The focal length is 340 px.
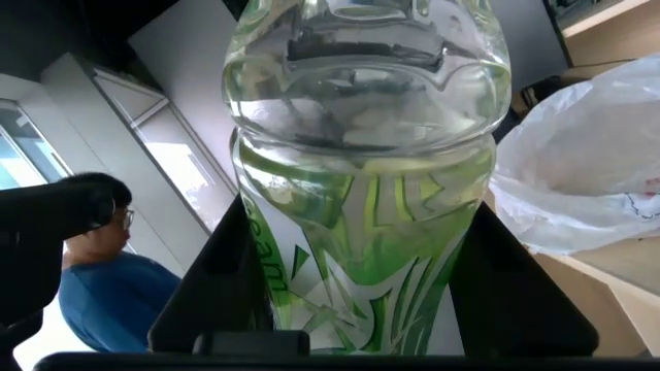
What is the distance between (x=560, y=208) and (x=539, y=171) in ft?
0.51

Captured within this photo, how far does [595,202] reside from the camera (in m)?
0.40

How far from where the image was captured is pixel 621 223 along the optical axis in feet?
1.17

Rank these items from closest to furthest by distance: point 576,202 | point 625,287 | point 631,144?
1. point 625,287
2. point 576,202
3. point 631,144

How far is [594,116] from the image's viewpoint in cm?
52.7

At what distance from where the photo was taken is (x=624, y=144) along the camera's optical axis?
1.683 ft

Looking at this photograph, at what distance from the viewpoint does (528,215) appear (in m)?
0.46

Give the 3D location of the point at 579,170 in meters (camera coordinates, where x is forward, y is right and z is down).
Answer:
(0.535, 0.392, -0.022)

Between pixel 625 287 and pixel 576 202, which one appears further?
pixel 576 202

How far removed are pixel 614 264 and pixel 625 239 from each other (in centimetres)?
3.7

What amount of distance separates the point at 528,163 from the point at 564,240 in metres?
0.19

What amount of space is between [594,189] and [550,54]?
468 mm

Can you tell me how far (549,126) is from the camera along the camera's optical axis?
0.55 meters

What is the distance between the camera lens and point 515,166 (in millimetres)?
533

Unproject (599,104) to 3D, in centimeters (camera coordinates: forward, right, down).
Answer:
(51.4, 40.8, -12.1)

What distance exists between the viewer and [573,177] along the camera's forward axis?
529 millimetres

